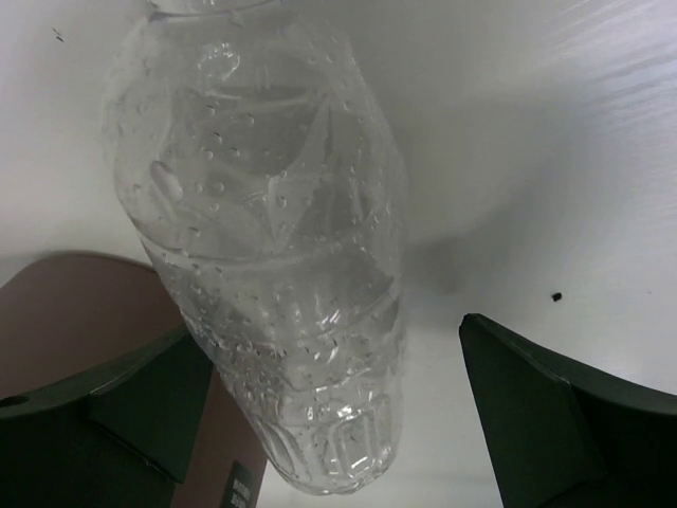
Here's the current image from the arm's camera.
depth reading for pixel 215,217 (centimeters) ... 9.3
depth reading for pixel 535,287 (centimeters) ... 14.8
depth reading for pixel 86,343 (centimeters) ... 15.9
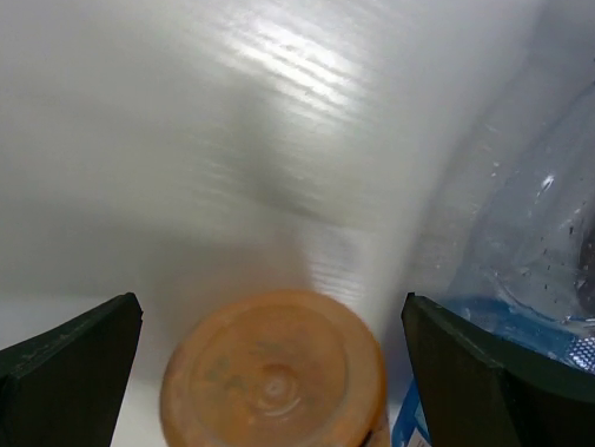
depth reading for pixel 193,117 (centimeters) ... 13.7
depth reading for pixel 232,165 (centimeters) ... 14.5
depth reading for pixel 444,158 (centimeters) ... 16.5
